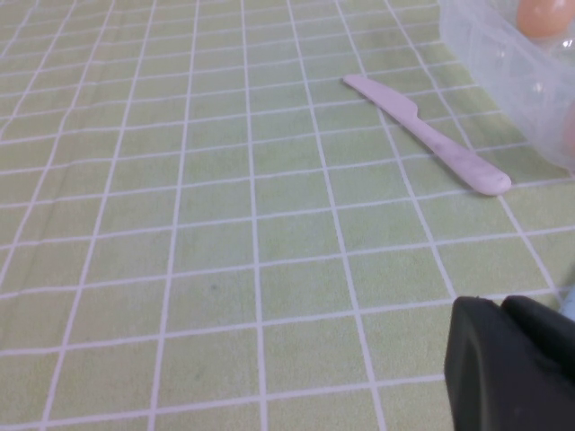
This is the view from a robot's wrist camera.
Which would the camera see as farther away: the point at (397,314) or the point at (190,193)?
point at (190,193)

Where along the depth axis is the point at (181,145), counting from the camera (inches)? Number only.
16.2

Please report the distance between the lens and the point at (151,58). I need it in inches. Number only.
20.9

